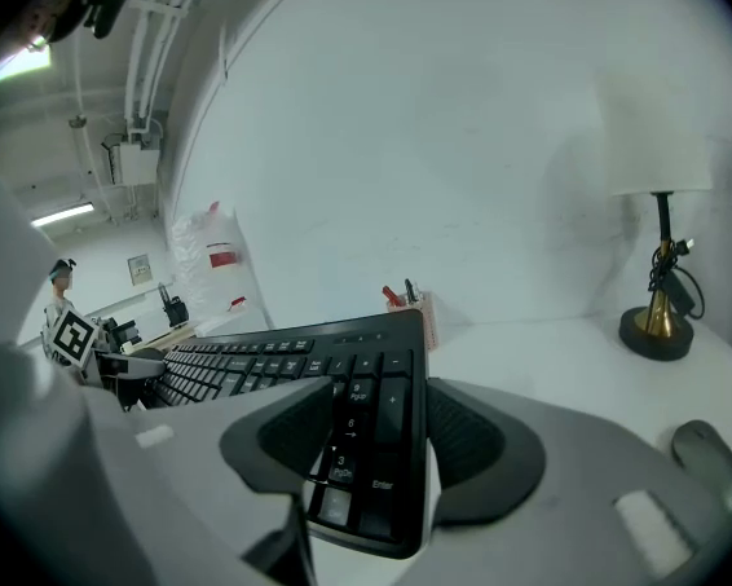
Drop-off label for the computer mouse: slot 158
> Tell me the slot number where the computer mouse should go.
slot 158
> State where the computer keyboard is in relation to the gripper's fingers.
The keyboard is between the gripper's two fingers.
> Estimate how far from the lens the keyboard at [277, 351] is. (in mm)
144
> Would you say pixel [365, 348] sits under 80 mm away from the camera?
No.
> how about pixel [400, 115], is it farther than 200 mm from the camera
Yes.
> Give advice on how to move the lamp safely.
Hold it by its sturdy base or stem rather than the shade, and keep the cord from snagging.
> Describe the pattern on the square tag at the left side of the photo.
black and white blocky marker
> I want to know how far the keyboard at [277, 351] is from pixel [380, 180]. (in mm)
405
